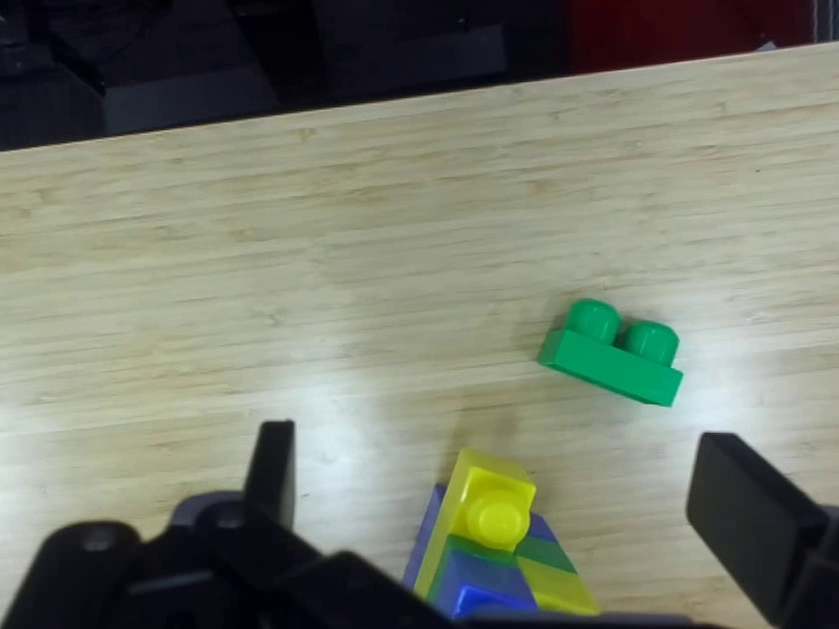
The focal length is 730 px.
Please work out how wide the green block is.
(1) 11 cm
(2) 7 cm
=> (2)
Can you estimate how far the green block at pixel (611, 364) is from the tabletop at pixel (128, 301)?
(1) 26 cm
(2) 54 cm
(3) 37 cm
=> (1)
